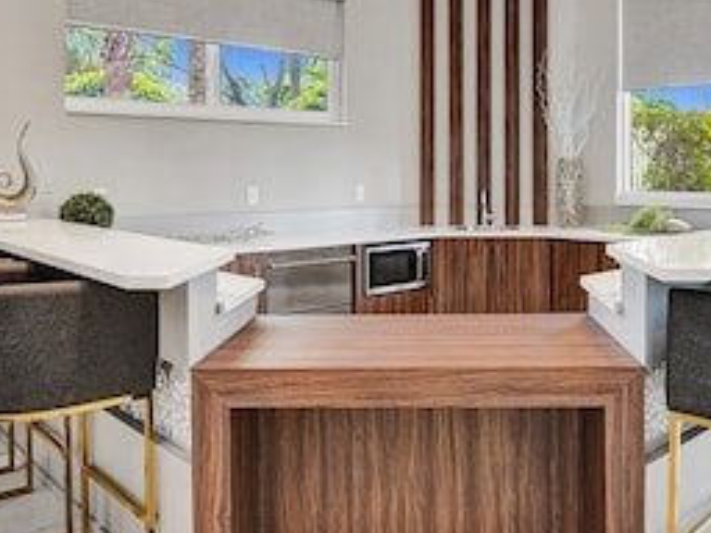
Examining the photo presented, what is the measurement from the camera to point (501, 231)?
16.4ft

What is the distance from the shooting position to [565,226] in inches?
206

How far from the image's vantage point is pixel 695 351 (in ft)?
6.37

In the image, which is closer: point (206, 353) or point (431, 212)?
point (206, 353)

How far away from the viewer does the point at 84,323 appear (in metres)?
2.15

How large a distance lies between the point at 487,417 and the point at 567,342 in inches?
12.6

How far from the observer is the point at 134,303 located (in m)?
2.24

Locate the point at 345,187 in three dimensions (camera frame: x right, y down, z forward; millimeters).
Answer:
(-47, -545, 5366)

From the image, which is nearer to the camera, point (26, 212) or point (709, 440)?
point (709, 440)

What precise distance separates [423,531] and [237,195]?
286cm

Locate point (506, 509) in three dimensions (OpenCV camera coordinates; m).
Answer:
(0.44, 0.68, 2.39)

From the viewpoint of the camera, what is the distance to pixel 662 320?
83.1 inches

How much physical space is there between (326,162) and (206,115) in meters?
0.90

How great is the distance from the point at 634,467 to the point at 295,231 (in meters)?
3.33

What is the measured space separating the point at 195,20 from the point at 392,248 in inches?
68.2

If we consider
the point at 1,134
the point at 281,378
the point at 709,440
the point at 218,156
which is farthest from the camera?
the point at 218,156

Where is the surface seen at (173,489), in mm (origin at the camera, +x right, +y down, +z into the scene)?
(-482, 591, 2358)

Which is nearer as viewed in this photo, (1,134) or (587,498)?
(587,498)

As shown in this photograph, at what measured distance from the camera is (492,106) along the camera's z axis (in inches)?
212

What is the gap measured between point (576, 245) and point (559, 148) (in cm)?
85

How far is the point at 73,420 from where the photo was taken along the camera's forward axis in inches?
117

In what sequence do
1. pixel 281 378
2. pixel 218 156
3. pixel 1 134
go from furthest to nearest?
pixel 218 156
pixel 1 134
pixel 281 378

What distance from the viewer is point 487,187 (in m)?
5.45
